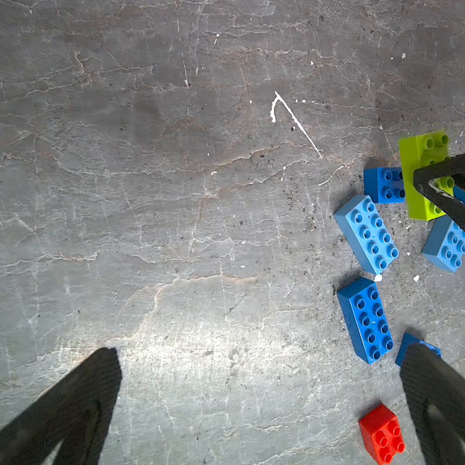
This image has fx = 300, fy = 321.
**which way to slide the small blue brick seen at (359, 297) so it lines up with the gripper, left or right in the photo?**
left

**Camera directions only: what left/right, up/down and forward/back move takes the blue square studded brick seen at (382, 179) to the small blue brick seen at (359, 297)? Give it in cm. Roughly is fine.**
left by 2 cm, then down by 10 cm, then back by 1 cm

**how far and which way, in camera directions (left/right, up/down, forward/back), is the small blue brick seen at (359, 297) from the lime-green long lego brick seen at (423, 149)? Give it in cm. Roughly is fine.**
left by 4 cm, then down by 12 cm, then forward by 3 cm

